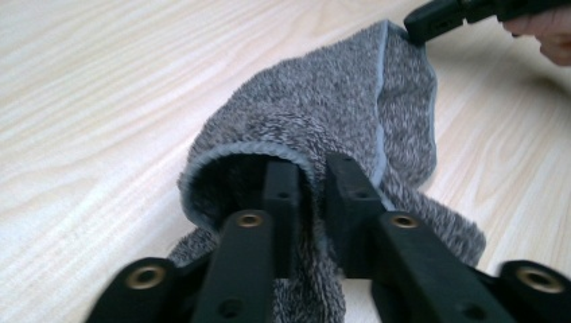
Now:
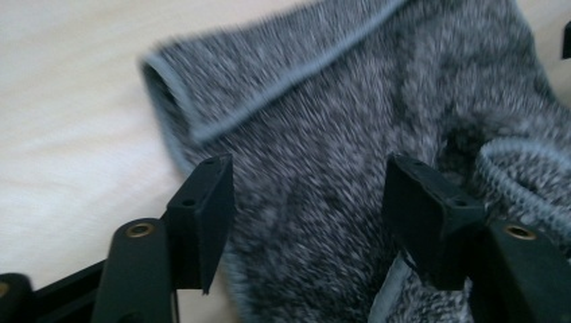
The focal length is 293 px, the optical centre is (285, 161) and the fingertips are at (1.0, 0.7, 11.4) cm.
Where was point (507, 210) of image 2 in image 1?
[328, 209]
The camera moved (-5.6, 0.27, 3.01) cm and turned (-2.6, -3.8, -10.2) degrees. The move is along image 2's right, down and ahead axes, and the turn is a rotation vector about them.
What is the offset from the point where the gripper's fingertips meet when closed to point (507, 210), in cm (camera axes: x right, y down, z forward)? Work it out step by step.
Same point in image 1: (328, 209)
Lens distortion: small
Without the rotation = (328, 209) rotated by (2.6, 3.8, 10.2) degrees = (340, 205)
Disparity in x = 340 - 507 = -167 px
Pixels from centre = 340 - 285 = 55 px
Depth = (focal length * move right - pixels from centre * move ahead) / disparity = (293 * (-5.6) - 55 * 3.01) / (-167) = (-1640.8 - 165.55) / (-167) = -1806.35 / (-167) = 10.8 cm
Right of the camera = (x - centre x) * depth / focal length = (507 - 285) * 10.8 / 293 = 8.2 cm
Down from the camera = (y - centre y) * depth / focal length = (210 - 161) * 10.8 / 293 = 1.8 cm
From the fingertips = (right, down, depth) - fingertips = (8.2, 1.8, 10.8) - (1.0, 0.7, 11.4) = (7.2, 1.1, -0.6) cm
Is that point where the fingertips would close? no
